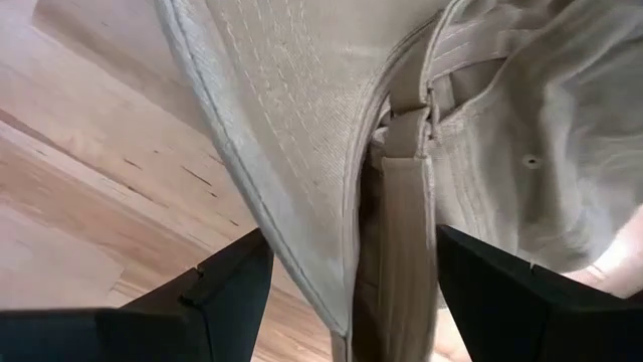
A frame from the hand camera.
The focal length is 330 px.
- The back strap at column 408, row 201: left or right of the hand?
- right
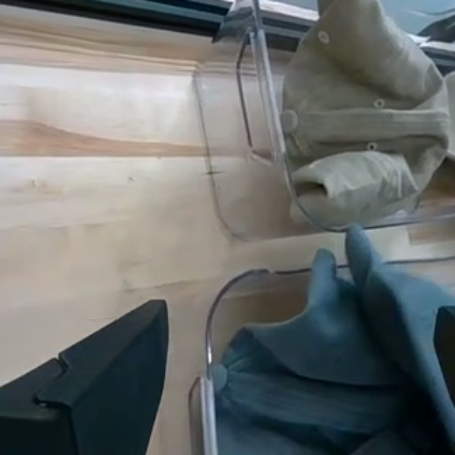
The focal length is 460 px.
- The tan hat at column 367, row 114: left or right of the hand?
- right
